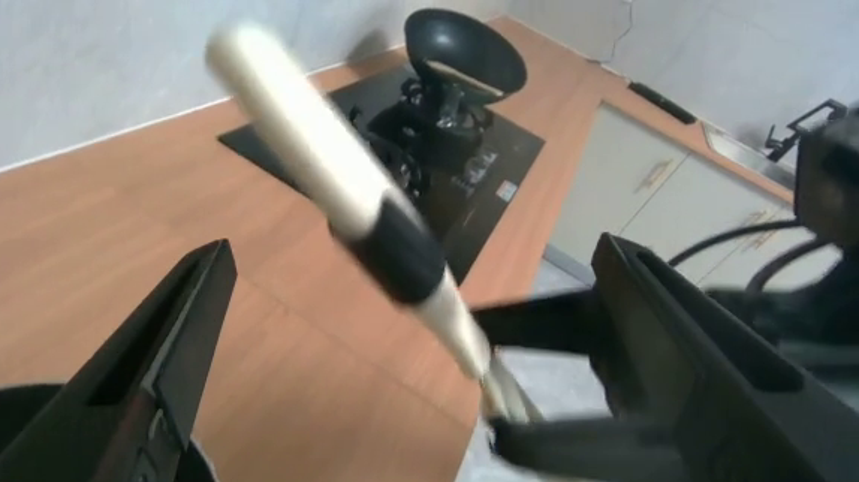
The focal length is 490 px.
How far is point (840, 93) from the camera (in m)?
1.691
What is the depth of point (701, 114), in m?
1.898
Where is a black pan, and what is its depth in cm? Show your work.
Pixel: (449, 39)
Edges: (404, 28), (523, 85)
Span in the image = sqrt((523 - 404)**2 + (85 - 28)**2) = 132 px
Real span ~ 27.6 cm
Distance = focal length * real span / span in the image = 490 * 27.6 / 132 = 102.5 cm
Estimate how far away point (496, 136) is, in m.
1.046
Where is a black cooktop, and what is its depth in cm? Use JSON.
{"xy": [463, 204], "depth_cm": 80.6}
